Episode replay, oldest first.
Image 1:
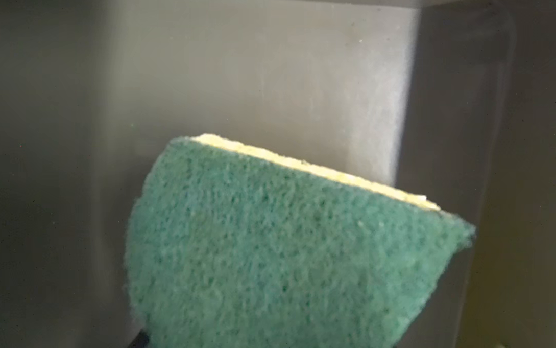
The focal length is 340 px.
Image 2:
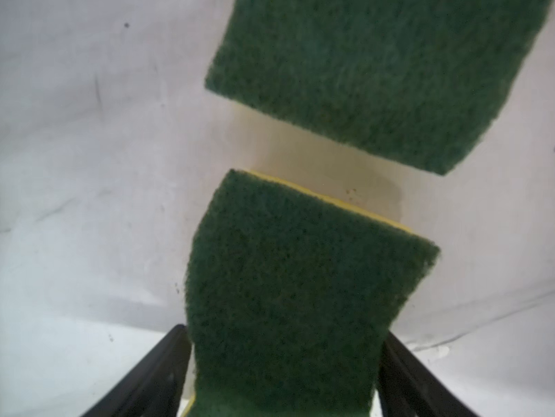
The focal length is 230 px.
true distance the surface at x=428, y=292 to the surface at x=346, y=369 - 2 inches
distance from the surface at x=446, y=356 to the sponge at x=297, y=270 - 3 inches
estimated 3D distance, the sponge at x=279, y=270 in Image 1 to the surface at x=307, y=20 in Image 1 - 3 inches
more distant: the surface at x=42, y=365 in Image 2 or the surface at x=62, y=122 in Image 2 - the surface at x=42, y=365 in Image 2
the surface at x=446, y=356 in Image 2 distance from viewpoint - 4 inches
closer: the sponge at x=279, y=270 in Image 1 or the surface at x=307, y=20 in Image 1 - the sponge at x=279, y=270 in Image 1
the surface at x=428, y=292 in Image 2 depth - 4 inches
